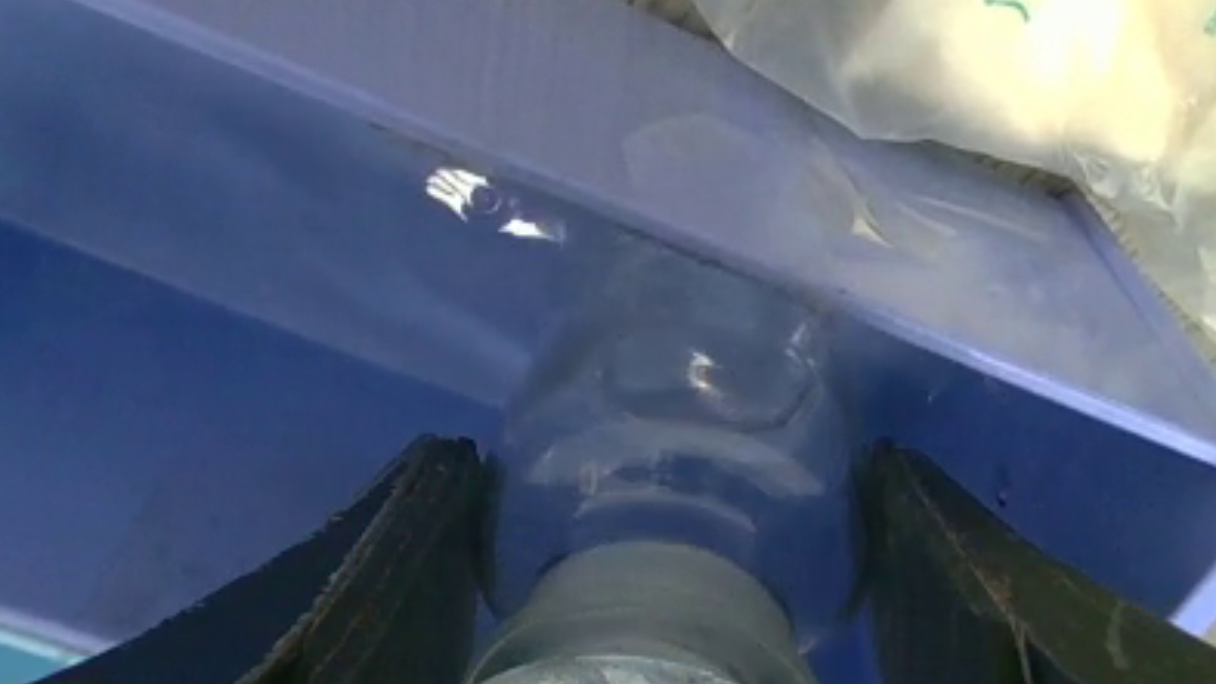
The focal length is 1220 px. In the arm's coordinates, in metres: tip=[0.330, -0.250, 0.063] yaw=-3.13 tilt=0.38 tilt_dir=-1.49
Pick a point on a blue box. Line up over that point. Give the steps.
Blue box: pixel (156, 177)
Where the gripper would land: (671, 464)
Offset right in the image ≈ -0.078 m
Offset up in the image ≈ 0.019 m
Image right, in the arm's axes = (cos(yaw), sin(yaw)) = (cos(-3.13), sin(-3.13)) = (-1.000, -0.012)
Image up, in the arm's axes = (-sin(yaw), cos(yaw)) = (0.012, -1.000)
Move = offset right · image right + offset up · image up = -0.078 · (-1.000, -0.012) + 0.019 · (0.012, -1.000) = (0.078, -0.018) m
Goal = tip + move = (0.330, -0.250) + (0.078, -0.018) = (0.408, -0.268) m
Length of the move = √(0.078² + (-0.018)²) = 0.080 m
Already lined up (within 0.02 m)? 0.080 ≥ 0.02, so no
